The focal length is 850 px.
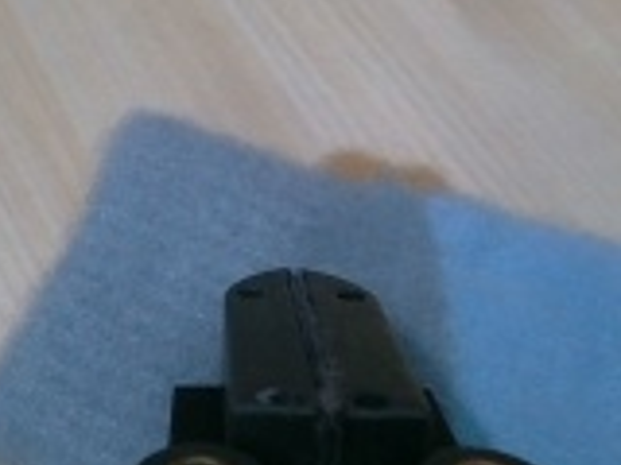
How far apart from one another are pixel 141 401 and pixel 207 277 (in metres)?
0.021

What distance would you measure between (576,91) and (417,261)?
4.9cm

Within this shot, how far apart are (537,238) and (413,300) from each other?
0.034m

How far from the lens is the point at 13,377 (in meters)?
0.120

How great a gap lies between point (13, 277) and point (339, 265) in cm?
5.4

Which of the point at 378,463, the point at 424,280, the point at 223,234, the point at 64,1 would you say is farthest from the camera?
the point at 64,1

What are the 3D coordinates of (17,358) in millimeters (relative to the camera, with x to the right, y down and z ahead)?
(-44, 19, 122)

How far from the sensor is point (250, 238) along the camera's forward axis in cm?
12.9

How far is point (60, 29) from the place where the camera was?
0.491 feet

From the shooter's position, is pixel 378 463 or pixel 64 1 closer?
pixel 378 463

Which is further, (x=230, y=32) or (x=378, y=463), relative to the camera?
(x=230, y=32)

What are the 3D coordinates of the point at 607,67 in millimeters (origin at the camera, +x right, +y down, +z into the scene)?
(46, -26, 141)

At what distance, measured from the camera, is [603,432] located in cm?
9.8

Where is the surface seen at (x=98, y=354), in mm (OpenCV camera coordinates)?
(-31, 18, 121)

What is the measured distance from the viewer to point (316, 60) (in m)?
0.144

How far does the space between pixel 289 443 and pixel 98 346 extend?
0.056 metres

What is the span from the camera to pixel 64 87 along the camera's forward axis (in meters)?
0.144

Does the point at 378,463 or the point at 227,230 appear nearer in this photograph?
the point at 378,463

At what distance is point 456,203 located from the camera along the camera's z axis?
13.1 cm

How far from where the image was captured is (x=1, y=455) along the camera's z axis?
0.377ft

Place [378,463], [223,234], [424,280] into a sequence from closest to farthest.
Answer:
[378,463]
[424,280]
[223,234]

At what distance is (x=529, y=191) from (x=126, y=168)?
0.206ft

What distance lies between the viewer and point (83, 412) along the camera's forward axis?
118 millimetres
